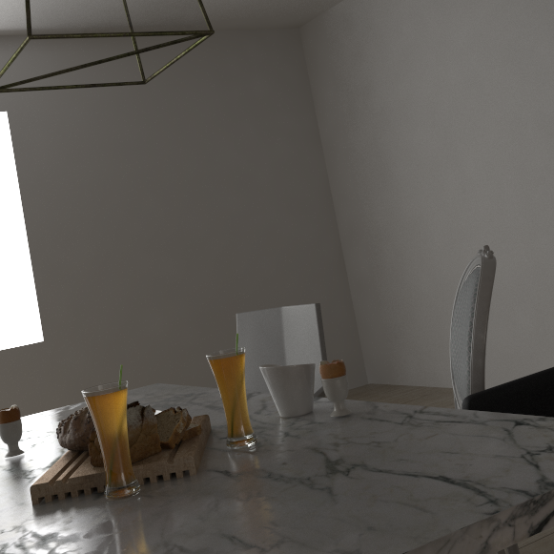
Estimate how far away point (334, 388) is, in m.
1.545
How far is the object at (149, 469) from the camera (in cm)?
149.7
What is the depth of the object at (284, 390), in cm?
170.4
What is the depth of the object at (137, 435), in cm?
138.7
